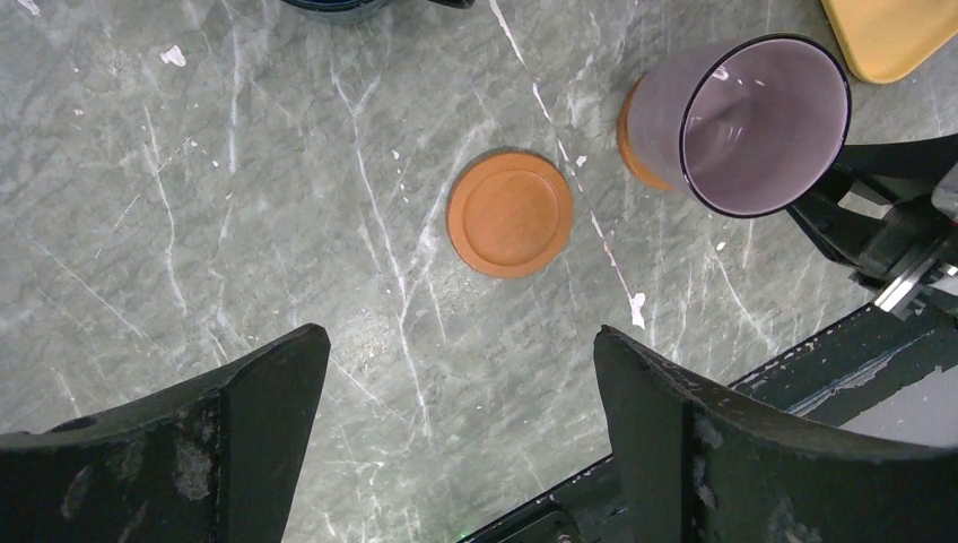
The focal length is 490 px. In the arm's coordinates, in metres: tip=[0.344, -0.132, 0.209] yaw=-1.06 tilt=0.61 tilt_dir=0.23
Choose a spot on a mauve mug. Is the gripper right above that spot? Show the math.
Mauve mug: at (740, 108)
Where the gripper would land: (415, 213)
Gap right in the image ≈ 0.212 m
Gap up in the image ≈ 0.073 m
Image right, in the arm's axes = (cos(yaw), sin(yaw)) = (cos(-1.06), sin(-1.06)) = (0.489, -0.872)
Image up, in the arm's axes = (-sin(yaw), cos(yaw)) = (0.872, 0.489)
Move = gap right × image right + gap up × image up = 0.212 × (0.489, -0.872) + 0.073 × (0.872, 0.489) = (0.167, -0.149) m
New position = tip + move = (0.344, -0.132) + (0.167, -0.149) = (0.511, -0.281) m
Distance to move = √(0.167² + (-0.149)²) = 0.224 m
Lined up (within 0.02 m)? 0.224 ≥ 0.02, so no
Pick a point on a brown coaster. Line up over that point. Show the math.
Brown coaster: at (510, 200)
Where the gripper would land: (415, 213)
Gap right in the image ≈ 0.065 m
Gap up in the image ≈ 0.008 m
Image right, in the arm's axes = (cos(yaw), sin(yaw)) = (cos(-1.06), sin(-1.06)) = (0.489, -0.872)
Image up, in the arm's axes = (-sin(yaw), cos(yaw)) = (0.872, 0.489)
Move = gap right × image right + gap up × image up = 0.065 × (0.489, -0.872) + 0.008 × (0.872, 0.489) = (0.039, -0.053) m
New position = tip + move = (0.344, -0.132) + (0.039, -0.053) = (0.383, -0.185) m
Distance to move = √(0.039² + (-0.053)²) = 0.066 m
Already lined up (within 0.02 m)? 0.066 ≥ 0.02, so no
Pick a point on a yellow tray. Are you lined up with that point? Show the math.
Yellow tray: at (889, 31)
Where the gripper would land: (415, 213)
Gap right in the image ≈ 0.345 m
Gap up in the image ≈ 0.129 m
Image right, in the arm's axes = (cos(yaw), sin(yaw)) = (cos(-1.06), sin(-1.06)) = (0.489, -0.872)
Image up, in the arm's axes = (-sin(yaw), cos(yaw)) = (0.872, 0.489)
Move = gap right × image right + gap up × image up = 0.345 × (0.489, -0.872) + 0.129 × (0.872, 0.489) = (0.281, -0.238) m
New position = tip + move = (0.344, -0.132) + (0.281, -0.238) = (0.625, -0.370) m
Distance to move = √(0.281² + (-0.238)²) = 0.368 m
Lined up (within 0.02 m)? 0.368 ≥ 0.02, so no
